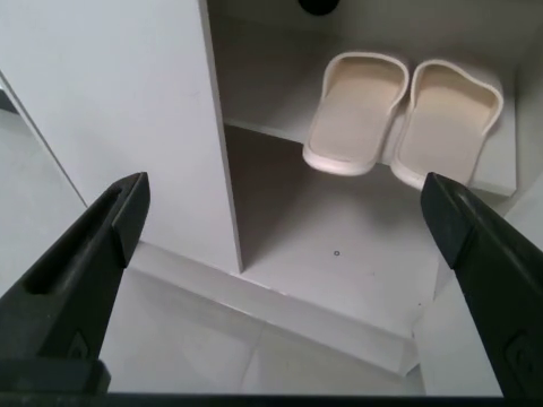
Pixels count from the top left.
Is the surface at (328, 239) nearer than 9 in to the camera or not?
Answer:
no
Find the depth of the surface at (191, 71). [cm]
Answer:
30.3 cm
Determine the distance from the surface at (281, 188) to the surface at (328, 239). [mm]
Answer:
128 mm
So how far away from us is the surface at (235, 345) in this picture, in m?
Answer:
0.636 m
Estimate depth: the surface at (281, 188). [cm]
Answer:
64.4 cm
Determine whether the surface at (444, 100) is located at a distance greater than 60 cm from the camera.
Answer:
no
